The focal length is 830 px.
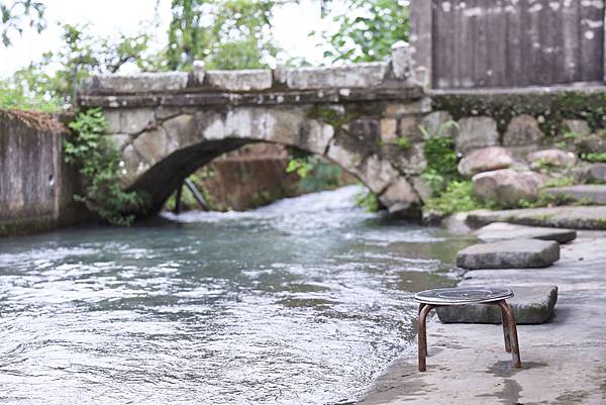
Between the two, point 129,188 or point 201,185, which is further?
point 201,185

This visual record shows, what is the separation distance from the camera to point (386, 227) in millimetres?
8953

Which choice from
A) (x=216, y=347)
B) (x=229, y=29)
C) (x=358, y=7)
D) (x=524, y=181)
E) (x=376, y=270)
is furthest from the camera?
(x=229, y=29)

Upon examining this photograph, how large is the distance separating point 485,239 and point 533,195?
1.87 meters

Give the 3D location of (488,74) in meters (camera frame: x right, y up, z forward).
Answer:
(2.19, 1.52, 9.78)

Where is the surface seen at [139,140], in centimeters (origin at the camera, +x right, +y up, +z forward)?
(-193, 73, 980)

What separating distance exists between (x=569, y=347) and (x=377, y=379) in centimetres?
69

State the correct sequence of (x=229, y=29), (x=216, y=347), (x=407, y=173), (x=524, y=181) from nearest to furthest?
(x=216, y=347)
(x=524, y=181)
(x=407, y=173)
(x=229, y=29)

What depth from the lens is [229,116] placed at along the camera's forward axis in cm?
952

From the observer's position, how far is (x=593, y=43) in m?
9.41

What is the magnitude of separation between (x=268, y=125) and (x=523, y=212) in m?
3.39

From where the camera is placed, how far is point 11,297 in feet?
14.5

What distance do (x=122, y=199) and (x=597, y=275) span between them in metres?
6.70

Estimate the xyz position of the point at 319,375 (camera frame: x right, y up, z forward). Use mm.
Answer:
(55, -565, 2709)

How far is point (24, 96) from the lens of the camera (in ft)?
35.0

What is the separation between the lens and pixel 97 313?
12.9 feet

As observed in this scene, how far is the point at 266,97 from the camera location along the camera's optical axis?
9375 millimetres

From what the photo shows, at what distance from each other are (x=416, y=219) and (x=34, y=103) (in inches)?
190

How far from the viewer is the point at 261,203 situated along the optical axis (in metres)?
15.4

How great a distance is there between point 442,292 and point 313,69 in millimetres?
6891

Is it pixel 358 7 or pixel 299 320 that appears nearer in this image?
pixel 299 320

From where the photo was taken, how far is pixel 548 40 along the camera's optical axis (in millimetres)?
9523

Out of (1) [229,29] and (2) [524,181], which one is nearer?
(2) [524,181]
